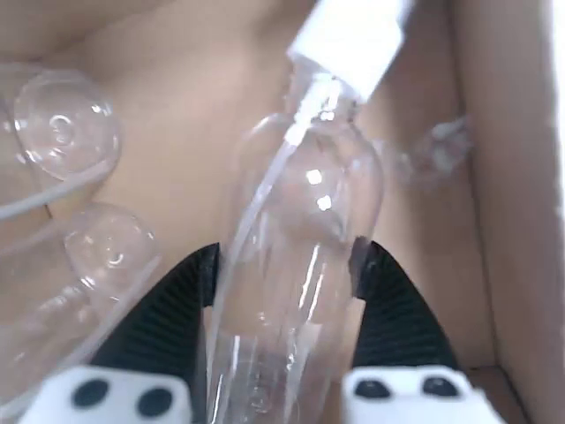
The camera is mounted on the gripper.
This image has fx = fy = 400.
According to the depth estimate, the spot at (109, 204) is 156 mm from the camera.
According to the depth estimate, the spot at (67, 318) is 169 mm from the camera.
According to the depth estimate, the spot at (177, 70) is 139 mm from the camera.
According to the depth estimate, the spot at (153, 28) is 136 mm from the camera.
